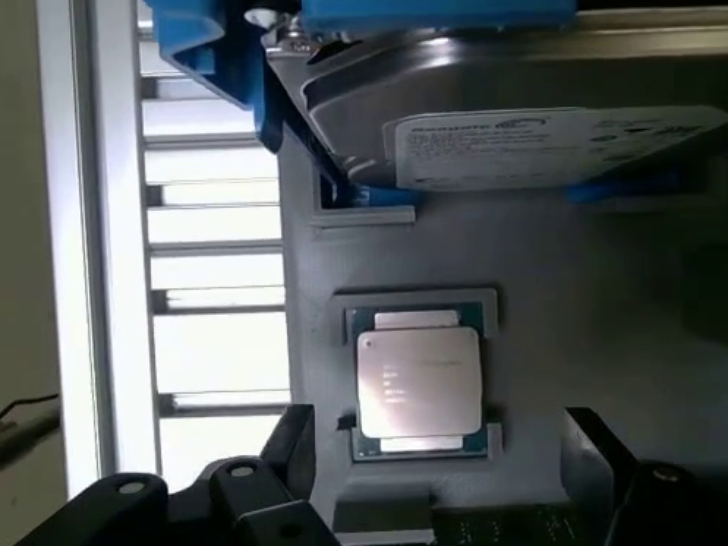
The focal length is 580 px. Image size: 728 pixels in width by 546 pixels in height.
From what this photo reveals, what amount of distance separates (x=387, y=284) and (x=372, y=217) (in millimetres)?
43

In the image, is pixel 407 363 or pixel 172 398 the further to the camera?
pixel 172 398

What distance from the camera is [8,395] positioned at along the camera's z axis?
1.120 meters

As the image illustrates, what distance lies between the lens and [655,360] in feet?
0.672

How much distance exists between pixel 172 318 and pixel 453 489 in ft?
0.403

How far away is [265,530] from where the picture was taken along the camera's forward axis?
0.274ft

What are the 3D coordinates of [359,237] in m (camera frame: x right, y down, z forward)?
(-0.001, -0.013, 0.207)

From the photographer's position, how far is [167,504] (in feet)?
0.331

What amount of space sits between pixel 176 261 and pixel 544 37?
18.4cm

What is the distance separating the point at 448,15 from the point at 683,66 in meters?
0.033

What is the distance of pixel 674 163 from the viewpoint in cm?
14.8

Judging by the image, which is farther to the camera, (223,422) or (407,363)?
(223,422)

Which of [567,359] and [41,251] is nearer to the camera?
[567,359]

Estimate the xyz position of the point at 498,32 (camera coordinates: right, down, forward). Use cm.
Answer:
(1.4, -2.5, 5.9)

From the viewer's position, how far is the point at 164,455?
0.740 feet

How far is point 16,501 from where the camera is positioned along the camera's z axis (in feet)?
3.718

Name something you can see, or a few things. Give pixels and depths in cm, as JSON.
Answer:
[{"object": "slatted table", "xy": [208, 297], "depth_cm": 22.0}, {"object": "grey tray", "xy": [626, 297], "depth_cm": 20.4}, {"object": "cpu", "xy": [421, 379], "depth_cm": 19.6}, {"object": "hard drive", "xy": [538, 120], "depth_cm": 9.1}]

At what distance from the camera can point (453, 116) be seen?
3.41 inches
